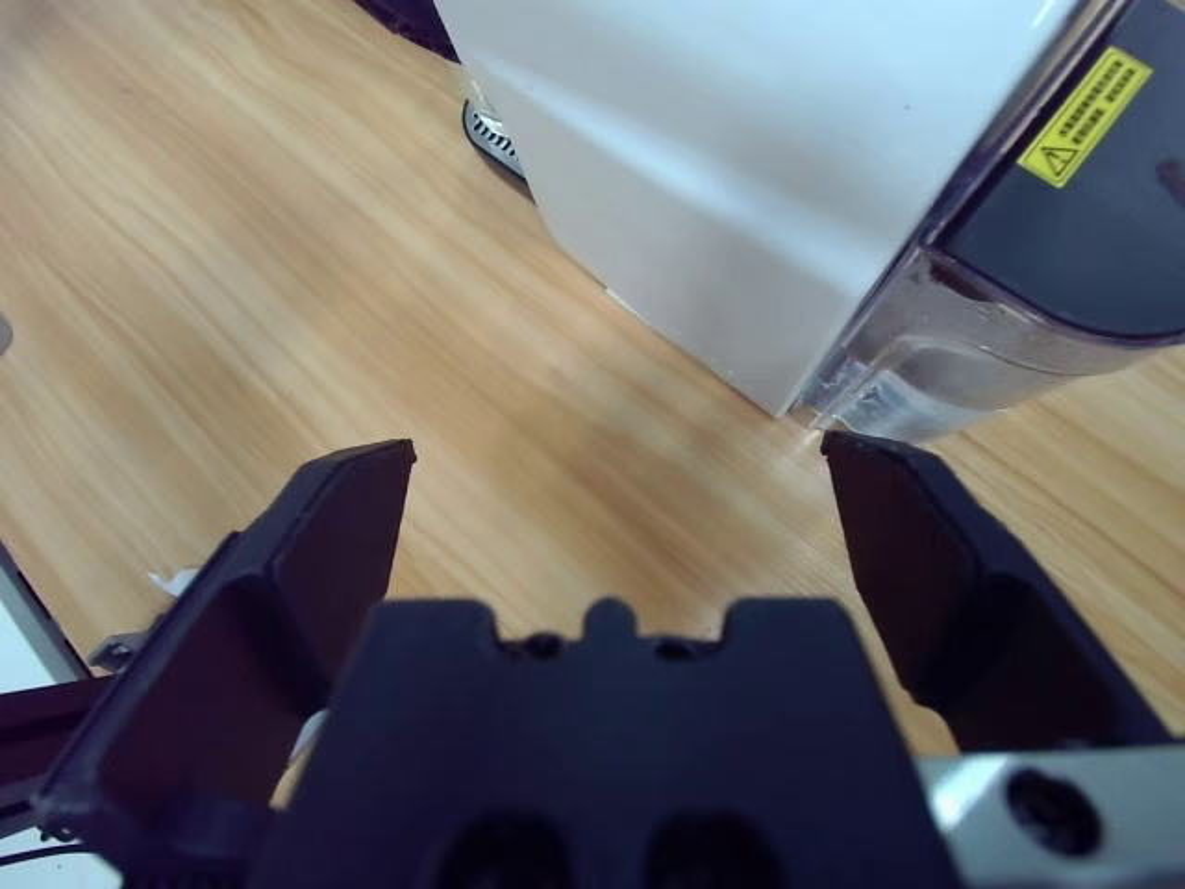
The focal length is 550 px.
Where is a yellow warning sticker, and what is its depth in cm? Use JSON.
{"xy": [1078, 115], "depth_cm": 13.4}
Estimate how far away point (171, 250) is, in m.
0.371
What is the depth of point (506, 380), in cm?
32.5
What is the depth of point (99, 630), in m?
0.333
